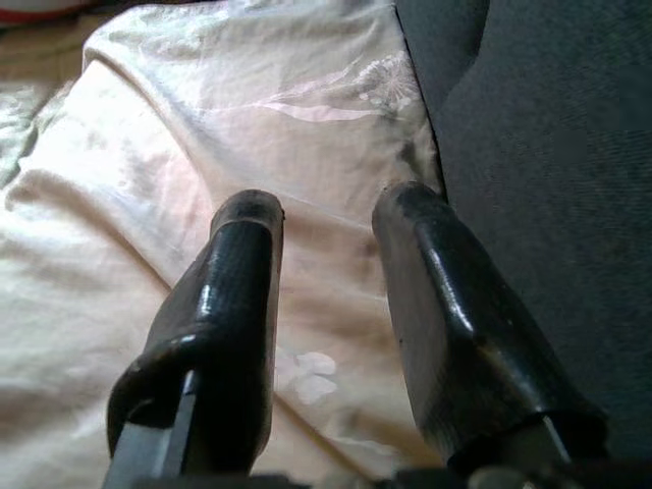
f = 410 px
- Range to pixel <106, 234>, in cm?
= 28.0
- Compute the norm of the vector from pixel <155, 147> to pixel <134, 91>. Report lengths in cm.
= 9.0
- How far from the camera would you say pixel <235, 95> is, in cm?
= 33.4
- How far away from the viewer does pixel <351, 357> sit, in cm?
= 21.7
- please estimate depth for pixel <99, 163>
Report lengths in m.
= 0.309
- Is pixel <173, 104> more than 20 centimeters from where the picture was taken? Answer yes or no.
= yes
